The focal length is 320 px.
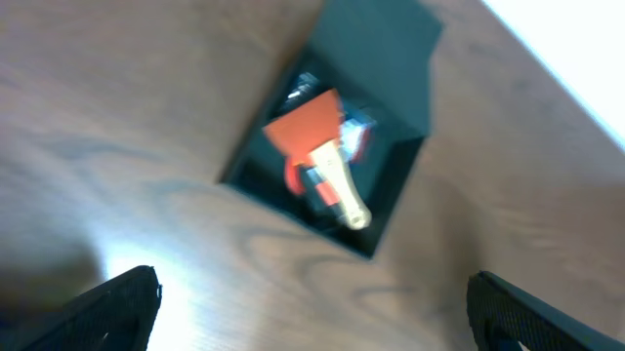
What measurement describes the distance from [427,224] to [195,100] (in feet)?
1.27

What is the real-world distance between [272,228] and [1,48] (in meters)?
0.33

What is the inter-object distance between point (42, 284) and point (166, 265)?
4.46 inches

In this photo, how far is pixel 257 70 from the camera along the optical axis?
407 mm

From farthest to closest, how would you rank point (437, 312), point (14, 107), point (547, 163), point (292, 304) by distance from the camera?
point (547, 163)
point (437, 312)
point (292, 304)
point (14, 107)

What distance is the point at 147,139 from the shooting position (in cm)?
35.5

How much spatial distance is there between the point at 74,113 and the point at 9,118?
5.3 cm

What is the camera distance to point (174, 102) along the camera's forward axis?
36.7 cm

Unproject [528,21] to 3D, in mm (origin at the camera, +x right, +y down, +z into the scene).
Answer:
(400, -290, 589)

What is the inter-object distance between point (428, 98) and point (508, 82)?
0.26 meters

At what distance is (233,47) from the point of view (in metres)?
0.40

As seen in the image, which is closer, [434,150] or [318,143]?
[318,143]

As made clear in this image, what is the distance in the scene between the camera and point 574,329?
0.06 m

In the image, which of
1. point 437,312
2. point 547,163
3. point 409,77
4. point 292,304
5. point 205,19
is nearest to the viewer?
point 205,19

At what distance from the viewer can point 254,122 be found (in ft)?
1.32

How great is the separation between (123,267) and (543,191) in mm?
731

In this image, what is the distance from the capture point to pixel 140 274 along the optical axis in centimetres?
8.6

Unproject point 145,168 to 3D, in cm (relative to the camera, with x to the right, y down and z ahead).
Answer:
(-19.0, -0.9, 35.4)

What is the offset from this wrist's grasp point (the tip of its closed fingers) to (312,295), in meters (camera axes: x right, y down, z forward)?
(-0.004, 0.128, 0.333)

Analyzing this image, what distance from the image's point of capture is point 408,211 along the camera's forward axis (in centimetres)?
49.7

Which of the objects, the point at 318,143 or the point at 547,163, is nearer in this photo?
the point at 318,143

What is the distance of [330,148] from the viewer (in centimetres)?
38.8

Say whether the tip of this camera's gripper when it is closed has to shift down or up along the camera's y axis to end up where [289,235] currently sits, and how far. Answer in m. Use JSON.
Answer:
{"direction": "down", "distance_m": 0.044}

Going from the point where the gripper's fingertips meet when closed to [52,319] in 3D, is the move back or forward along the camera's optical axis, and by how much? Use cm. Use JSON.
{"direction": "back", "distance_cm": 3.4}

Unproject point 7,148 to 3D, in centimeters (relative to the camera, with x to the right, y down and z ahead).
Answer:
(-30.1, -2.7, 30.7)

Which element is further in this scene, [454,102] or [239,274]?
[454,102]

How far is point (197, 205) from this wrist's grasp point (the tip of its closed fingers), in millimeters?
311
